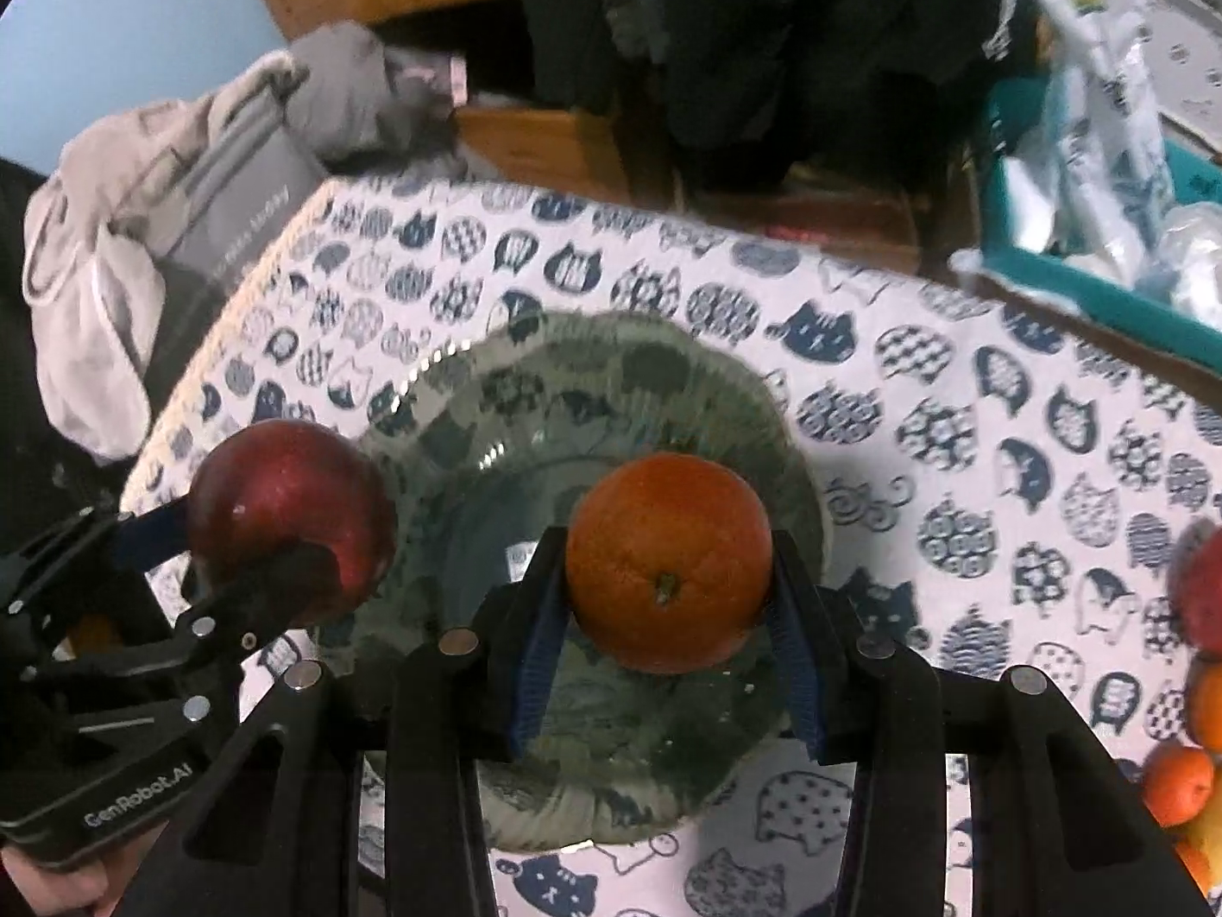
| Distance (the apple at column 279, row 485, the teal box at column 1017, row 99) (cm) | 61 |
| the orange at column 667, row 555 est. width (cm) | 4 |
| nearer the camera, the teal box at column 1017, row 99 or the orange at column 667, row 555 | orange |
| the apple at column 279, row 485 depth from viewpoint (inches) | 5 |
